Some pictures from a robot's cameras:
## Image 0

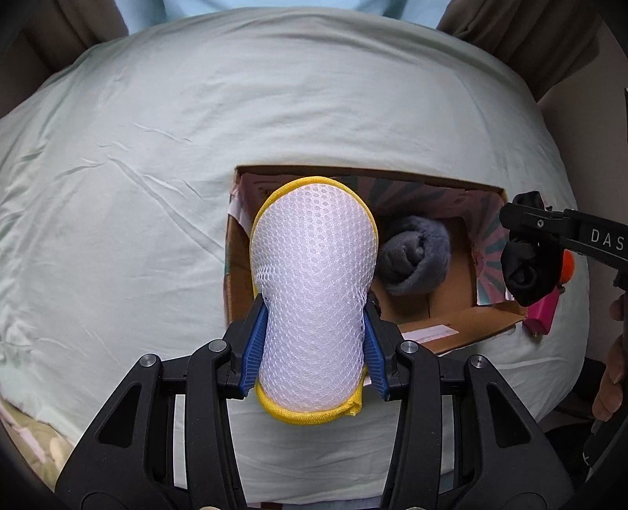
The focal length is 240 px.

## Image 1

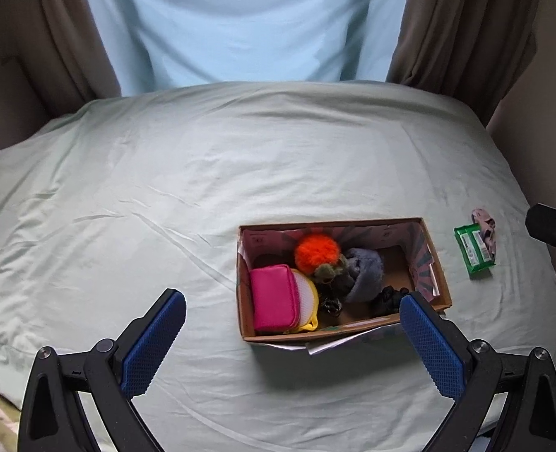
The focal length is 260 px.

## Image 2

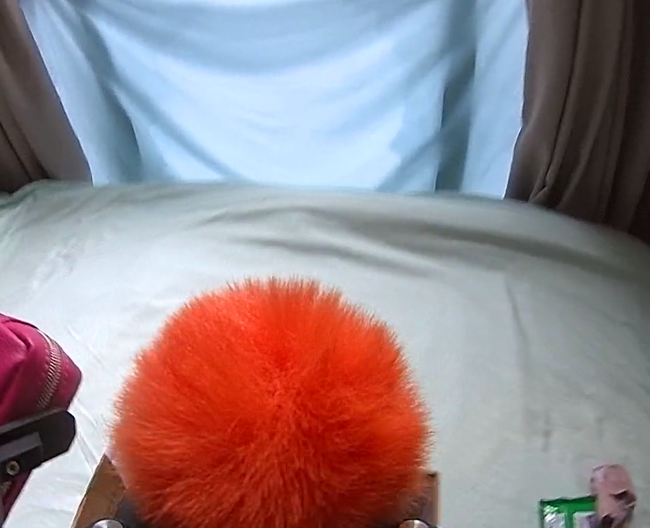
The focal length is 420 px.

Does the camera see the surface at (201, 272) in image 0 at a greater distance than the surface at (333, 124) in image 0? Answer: no
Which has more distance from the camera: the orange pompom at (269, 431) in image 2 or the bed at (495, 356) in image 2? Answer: I'd go with the bed.
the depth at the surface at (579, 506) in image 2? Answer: Approximately 13.2 inches.
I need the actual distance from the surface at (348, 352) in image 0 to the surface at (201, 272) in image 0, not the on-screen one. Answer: Just about 7.8 inches.
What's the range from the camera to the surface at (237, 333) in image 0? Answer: It's roughly 3.3 inches from the lens.
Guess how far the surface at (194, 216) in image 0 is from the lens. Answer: 9.9 inches.
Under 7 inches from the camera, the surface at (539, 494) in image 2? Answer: no
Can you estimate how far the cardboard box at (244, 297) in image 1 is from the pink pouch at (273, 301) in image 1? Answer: It's about 1.7 inches.
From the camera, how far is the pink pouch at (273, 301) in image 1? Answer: 13.5 inches, roughly.
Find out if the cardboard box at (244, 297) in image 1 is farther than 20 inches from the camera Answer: no
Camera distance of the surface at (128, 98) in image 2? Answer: It's 38.5 inches away.
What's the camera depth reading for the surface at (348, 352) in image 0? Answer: About 3.5 inches.
